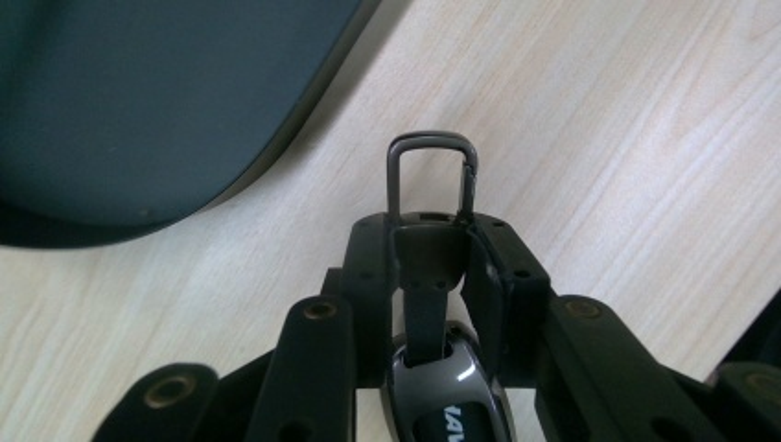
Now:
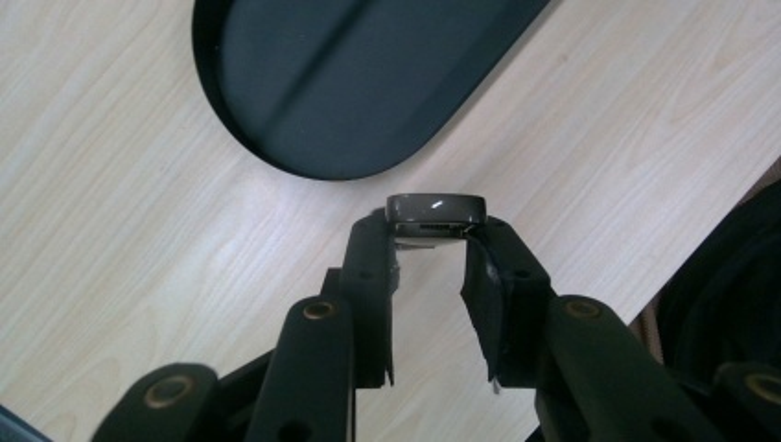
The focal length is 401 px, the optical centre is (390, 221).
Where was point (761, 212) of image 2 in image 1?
out of view
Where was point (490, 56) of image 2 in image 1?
out of view
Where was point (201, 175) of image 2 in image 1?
out of view
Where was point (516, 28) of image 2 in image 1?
out of view
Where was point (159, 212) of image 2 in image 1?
out of view
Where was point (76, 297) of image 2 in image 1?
out of view
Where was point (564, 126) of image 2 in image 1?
[551, 73]
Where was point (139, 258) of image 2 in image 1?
out of view
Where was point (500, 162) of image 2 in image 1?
[439, 156]
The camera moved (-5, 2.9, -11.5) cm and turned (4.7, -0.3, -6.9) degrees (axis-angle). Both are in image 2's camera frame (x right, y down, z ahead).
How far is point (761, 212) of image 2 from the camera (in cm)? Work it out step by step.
In image 1: out of view, so can't triangulate
Depth by eye ~ 29.6 cm
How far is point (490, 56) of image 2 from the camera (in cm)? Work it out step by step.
In image 1: out of view, so can't triangulate
Depth by eye ~ 24.7 cm
